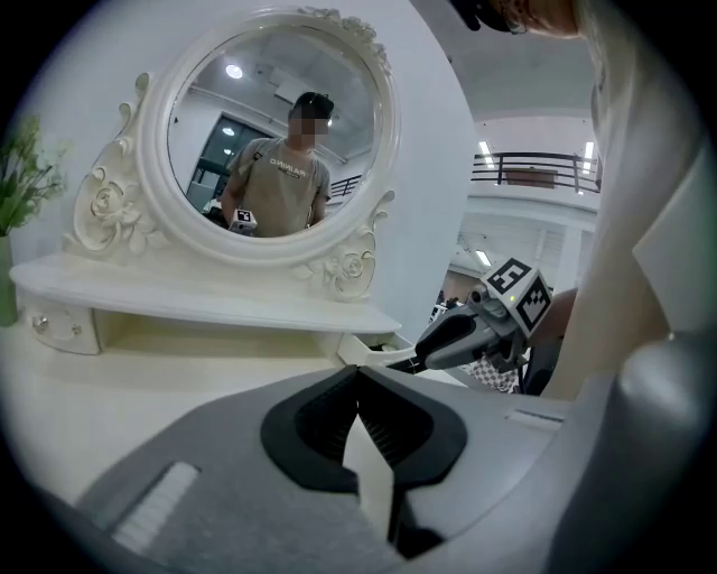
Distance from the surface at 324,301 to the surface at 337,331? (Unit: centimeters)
about 13.6 cm
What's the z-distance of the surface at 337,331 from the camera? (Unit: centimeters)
about 28.7 cm
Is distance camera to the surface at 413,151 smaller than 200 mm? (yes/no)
no
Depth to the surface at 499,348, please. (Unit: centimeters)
about 18.9 cm
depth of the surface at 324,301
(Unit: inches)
about 16.1 in
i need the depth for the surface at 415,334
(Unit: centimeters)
about 80.8 cm
